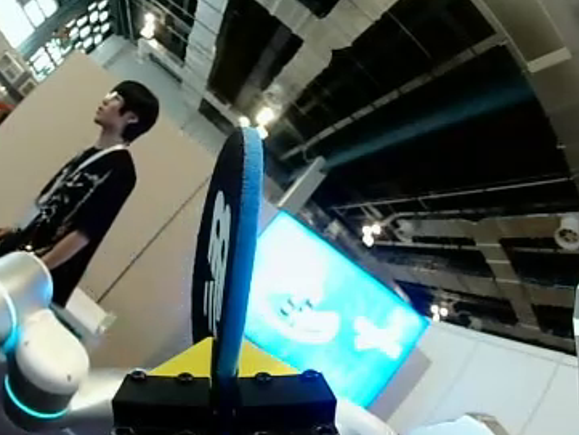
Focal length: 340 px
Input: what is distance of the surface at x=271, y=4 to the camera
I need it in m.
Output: About 4.05 metres.
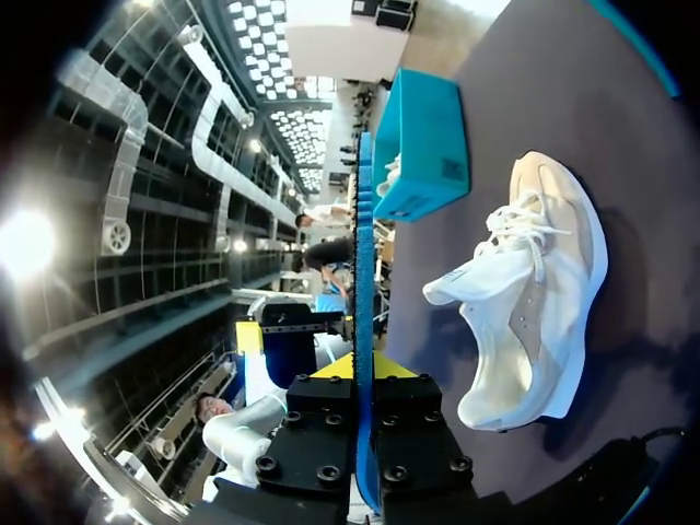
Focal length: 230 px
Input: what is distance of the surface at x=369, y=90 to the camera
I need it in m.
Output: About 5.42 metres.
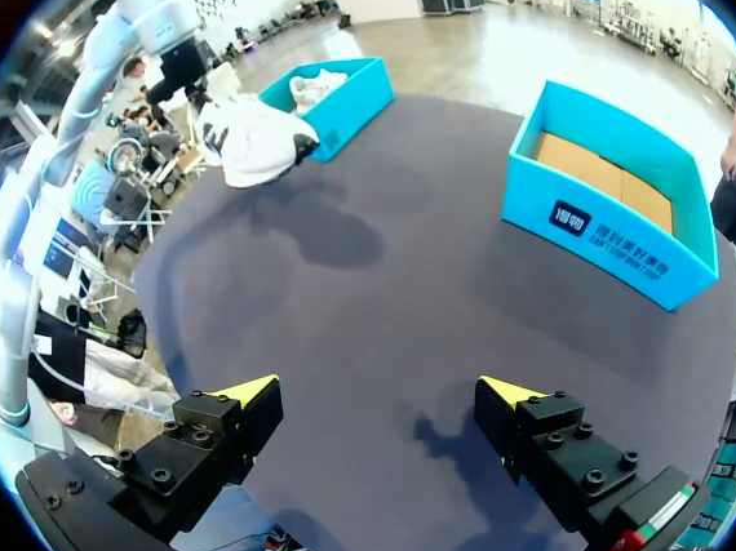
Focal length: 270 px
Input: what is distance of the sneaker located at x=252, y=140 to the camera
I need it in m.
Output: About 0.26 metres.
